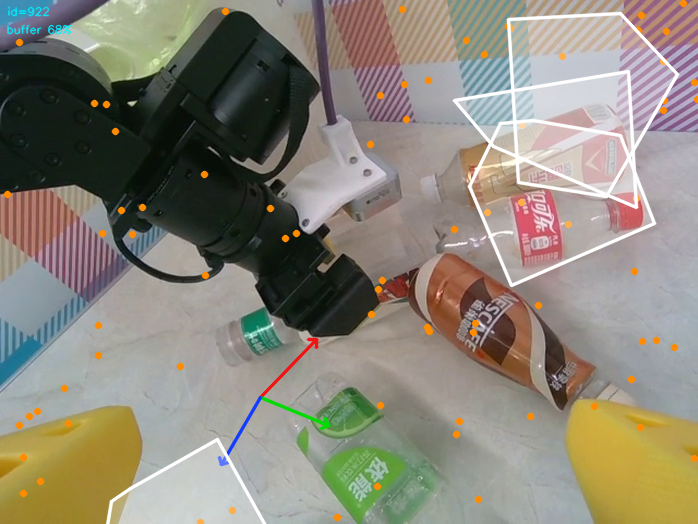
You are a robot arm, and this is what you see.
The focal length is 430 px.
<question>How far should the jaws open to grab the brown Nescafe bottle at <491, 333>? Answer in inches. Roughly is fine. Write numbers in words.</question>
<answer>Two inches</answer>
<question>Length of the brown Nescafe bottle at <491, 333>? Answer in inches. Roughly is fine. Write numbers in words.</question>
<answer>Five inches</answer>
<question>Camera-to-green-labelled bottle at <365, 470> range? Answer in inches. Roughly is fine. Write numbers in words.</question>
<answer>Ten inches</answer>
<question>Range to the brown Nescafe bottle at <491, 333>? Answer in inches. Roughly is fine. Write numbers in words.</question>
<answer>Eleven inches</answer>
